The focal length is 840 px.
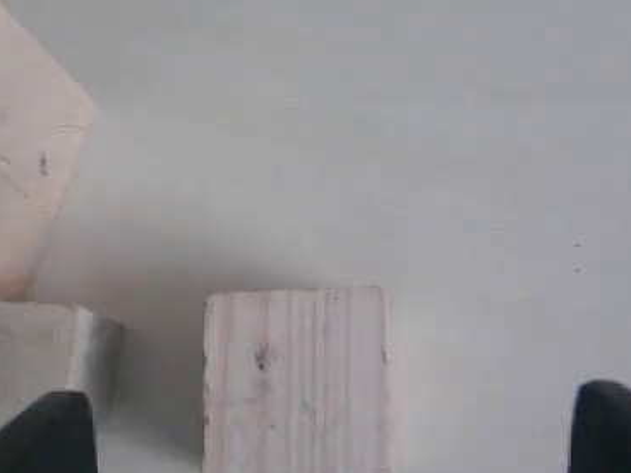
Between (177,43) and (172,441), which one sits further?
(177,43)

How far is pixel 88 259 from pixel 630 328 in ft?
0.576

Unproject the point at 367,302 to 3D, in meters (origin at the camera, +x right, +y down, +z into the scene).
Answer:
(0.014, 0.017, 0.221)

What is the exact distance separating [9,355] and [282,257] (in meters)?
0.088

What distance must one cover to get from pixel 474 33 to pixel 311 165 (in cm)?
7.3

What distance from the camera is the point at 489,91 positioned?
0.929 feet

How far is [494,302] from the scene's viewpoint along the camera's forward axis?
26.5 centimetres

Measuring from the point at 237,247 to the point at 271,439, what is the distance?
82mm

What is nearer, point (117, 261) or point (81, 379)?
point (81, 379)

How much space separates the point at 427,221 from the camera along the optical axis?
0.274m

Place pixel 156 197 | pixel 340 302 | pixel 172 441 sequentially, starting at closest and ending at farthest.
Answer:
pixel 340 302 → pixel 172 441 → pixel 156 197

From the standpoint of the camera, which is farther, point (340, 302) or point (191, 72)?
point (191, 72)

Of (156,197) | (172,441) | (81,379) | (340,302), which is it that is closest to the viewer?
(340,302)

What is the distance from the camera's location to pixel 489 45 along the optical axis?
28.8 centimetres

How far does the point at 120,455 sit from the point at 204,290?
0.188 feet

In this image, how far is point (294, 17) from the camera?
29.9cm

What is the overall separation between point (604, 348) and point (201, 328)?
0.126 metres

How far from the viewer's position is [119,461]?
0.878 ft

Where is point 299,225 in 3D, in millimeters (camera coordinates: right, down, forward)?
(-5, -4, 280)

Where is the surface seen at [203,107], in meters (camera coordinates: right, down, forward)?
(-0.039, -0.045, 0.295)

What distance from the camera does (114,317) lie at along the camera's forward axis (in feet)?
0.918

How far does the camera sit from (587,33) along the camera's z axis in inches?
11.20

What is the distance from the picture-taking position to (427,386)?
0.261 meters
